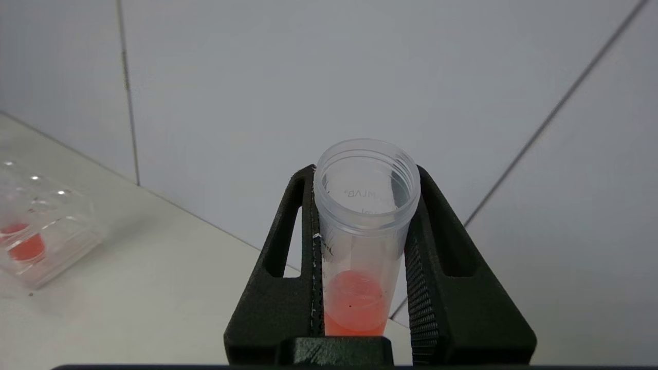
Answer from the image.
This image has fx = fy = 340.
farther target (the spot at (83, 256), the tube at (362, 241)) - The spot at (83, 256).
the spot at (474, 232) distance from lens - 32 cm.
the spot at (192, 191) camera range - 44 cm.
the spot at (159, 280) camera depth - 39 cm.
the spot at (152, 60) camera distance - 35 cm.
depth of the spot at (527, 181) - 28 cm.
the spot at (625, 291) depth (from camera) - 30 cm.
